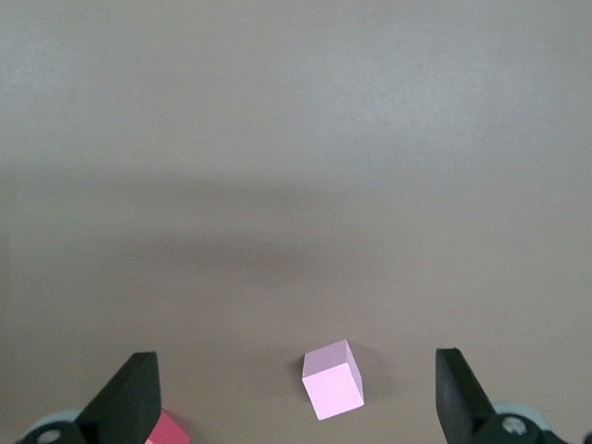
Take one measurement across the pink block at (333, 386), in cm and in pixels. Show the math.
True span ≈ 8.2 cm
Edge pixels: (320, 348), (343, 412)
Span in the image = sqrt((343 - 320)^2 + (412 - 348)^2) = 68 px
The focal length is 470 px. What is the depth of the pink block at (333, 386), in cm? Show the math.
Distance = focal length * true span / span in the image = 470 * 8.2 / 68 = 56.7 cm
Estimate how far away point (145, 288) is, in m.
0.620
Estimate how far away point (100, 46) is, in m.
0.583
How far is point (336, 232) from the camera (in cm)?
61.0
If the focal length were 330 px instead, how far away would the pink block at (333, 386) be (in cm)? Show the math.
Distance = focal length * true span / span in the image = 330 * 8.2 / 68 = 39.8 cm
